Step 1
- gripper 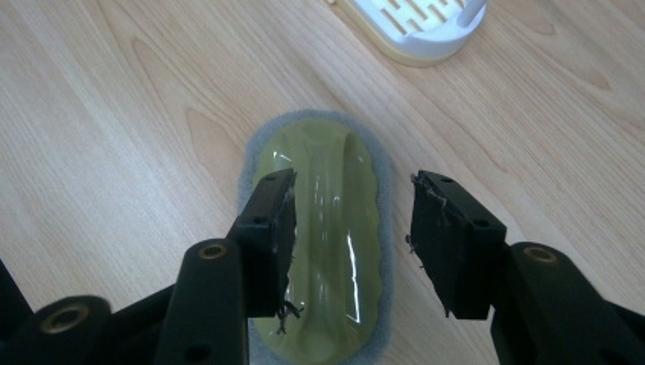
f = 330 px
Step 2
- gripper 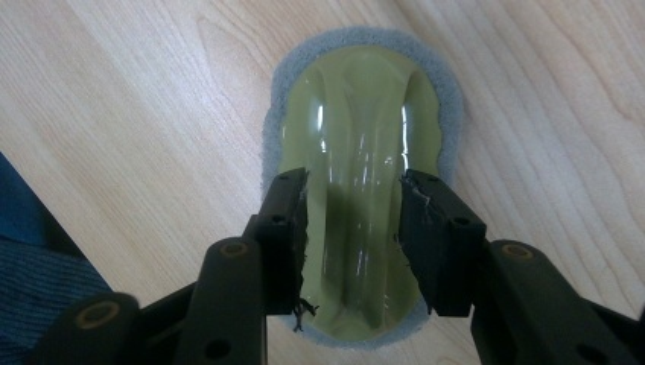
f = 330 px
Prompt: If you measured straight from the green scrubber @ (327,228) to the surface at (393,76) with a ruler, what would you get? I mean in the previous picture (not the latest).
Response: about 4.5 inches

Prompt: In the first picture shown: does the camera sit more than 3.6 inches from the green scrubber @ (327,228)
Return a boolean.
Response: true

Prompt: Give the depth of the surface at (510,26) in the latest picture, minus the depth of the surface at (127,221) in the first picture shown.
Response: -1.6 inches

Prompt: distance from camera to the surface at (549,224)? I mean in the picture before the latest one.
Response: about 7.8 inches

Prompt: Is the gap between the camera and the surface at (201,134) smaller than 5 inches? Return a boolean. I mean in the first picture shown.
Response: false

